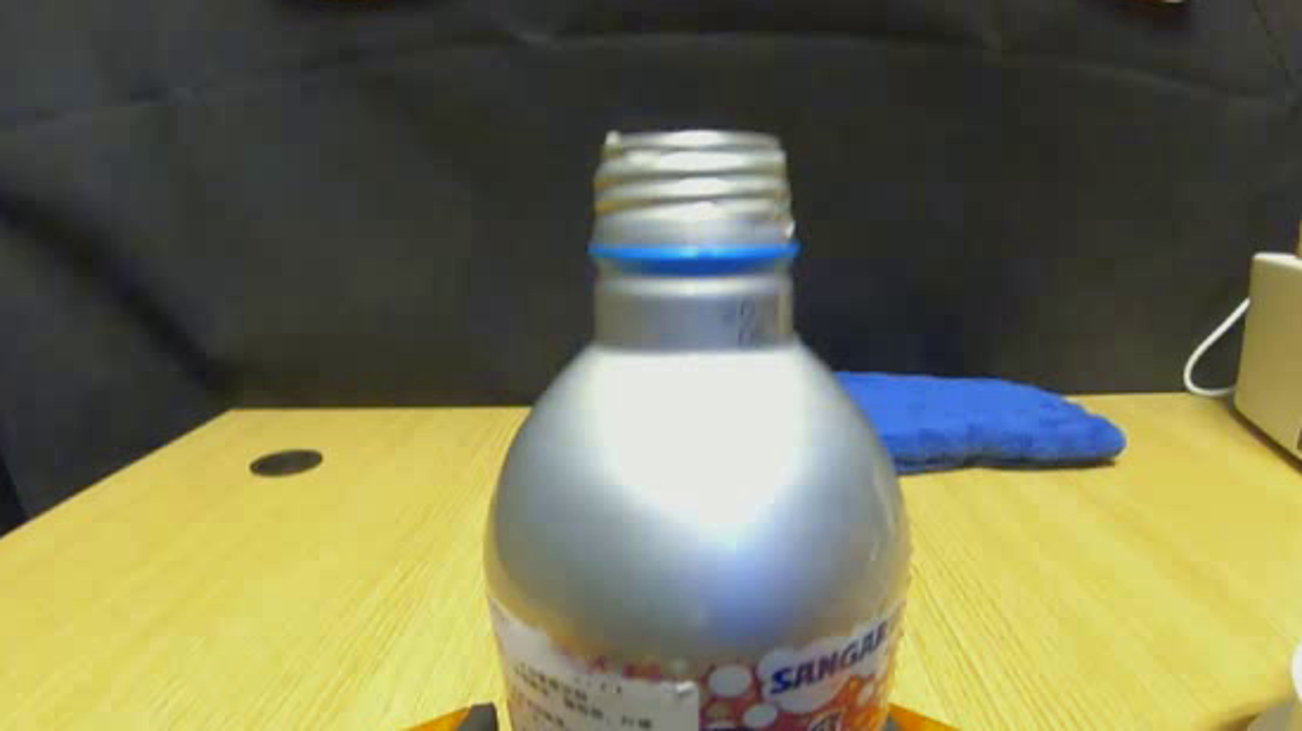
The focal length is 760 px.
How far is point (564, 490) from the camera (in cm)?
9.6
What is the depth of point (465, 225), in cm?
53.5
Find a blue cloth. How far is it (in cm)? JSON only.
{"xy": [959, 422], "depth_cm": 44.6}
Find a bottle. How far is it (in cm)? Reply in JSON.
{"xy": [697, 552], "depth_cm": 8.9}
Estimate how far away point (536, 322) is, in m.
0.569
